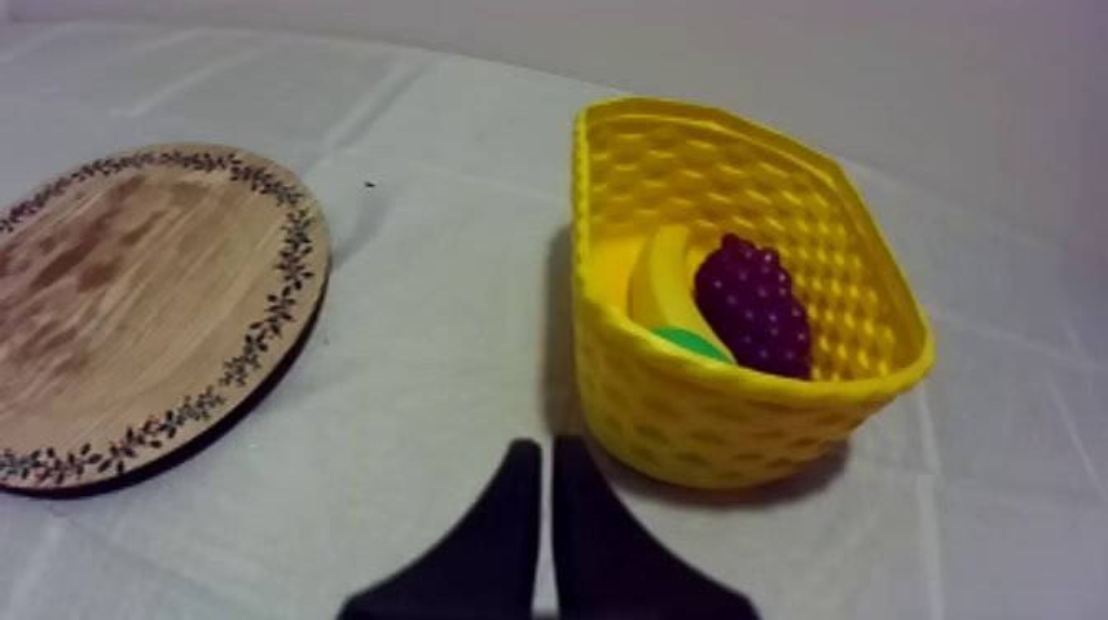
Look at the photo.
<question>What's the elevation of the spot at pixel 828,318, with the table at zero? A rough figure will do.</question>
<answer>5 cm</answer>
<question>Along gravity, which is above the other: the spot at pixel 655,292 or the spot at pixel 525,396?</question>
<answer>the spot at pixel 655,292</answer>
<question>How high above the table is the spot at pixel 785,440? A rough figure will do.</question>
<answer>7 cm</answer>
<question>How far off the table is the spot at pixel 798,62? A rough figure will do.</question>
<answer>8 cm</answer>
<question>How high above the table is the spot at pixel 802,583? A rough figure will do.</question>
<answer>0 cm</answer>
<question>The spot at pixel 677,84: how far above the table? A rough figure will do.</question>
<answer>2 cm</answer>
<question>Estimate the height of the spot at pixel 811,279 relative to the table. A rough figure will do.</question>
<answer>5 cm</answer>
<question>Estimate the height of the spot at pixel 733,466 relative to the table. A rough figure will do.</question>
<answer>4 cm</answer>
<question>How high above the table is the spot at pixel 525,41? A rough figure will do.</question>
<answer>3 cm</answer>
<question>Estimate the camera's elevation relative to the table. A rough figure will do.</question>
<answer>27 cm</answer>
